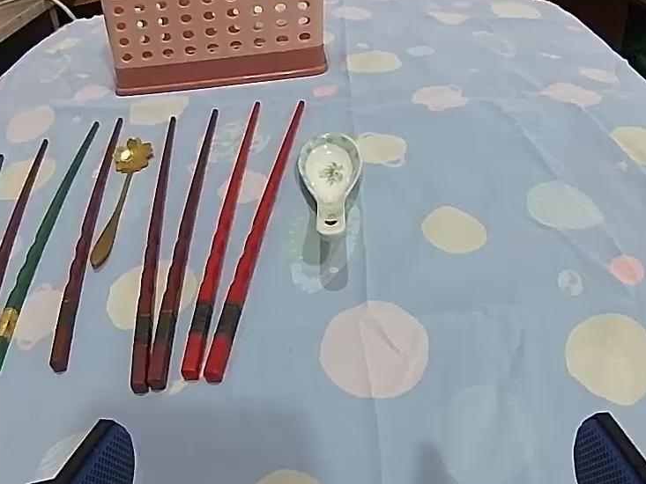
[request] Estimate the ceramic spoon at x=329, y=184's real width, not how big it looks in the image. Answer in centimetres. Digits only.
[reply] 3.4
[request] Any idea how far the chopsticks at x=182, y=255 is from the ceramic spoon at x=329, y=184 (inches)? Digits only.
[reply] 3.7
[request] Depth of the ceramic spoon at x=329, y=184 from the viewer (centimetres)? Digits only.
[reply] 31.2
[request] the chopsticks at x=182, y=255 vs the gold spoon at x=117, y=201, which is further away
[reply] gold spoon
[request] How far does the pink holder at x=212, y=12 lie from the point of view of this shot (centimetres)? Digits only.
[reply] 38.5
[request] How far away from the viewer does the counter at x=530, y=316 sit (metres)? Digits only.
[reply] 0.238
